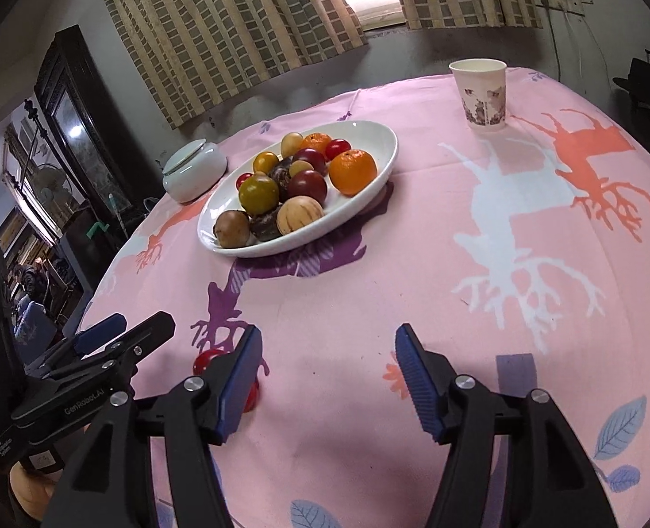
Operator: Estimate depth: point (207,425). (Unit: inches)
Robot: 2.4 in.
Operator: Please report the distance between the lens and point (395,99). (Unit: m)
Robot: Looks like 0.402 m.
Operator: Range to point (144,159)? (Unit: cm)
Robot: About 124.2 cm from the camera.
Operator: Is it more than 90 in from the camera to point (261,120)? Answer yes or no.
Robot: No.
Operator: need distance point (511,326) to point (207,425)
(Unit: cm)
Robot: My estimate is 15.9 cm.
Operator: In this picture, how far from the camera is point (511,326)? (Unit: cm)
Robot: It's 13.1 cm away.
